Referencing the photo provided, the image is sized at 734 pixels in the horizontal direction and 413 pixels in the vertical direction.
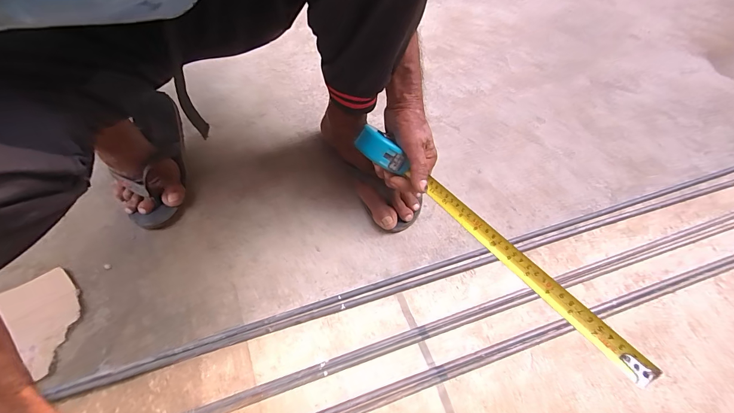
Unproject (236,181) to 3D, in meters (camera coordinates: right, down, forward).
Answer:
(-0.227, -0.043, 0.581)

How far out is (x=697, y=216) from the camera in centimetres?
52.6

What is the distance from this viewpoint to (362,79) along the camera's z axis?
37.3 cm

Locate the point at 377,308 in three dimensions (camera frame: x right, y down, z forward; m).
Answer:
(0.015, 0.145, 0.476)

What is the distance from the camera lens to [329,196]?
55.7cm

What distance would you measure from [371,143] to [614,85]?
577 mm

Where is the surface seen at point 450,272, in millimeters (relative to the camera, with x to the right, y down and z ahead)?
(123, 97, 488)

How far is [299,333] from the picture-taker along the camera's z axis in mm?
461

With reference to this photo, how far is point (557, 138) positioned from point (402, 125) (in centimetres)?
34.8

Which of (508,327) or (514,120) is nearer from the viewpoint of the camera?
(508,327)

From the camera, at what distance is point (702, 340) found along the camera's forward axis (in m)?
0.443

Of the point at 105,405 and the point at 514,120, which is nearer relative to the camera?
the point at 105,405

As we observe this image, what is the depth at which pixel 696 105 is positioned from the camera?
2.096 feet

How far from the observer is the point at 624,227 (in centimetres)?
52.4

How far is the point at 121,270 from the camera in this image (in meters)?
0.524

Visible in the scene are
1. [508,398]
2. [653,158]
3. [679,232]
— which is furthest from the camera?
[653,158]

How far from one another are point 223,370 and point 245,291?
0.345 ft

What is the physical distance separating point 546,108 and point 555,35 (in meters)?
0.247

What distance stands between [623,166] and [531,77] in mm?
246

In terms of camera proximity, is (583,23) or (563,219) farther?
(583,23)

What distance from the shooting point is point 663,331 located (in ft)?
1.477

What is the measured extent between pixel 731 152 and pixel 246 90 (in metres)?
0.897

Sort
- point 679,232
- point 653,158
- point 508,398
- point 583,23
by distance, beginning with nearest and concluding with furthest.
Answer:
point 508,398
point 679,232
point 653,158
point 583,23
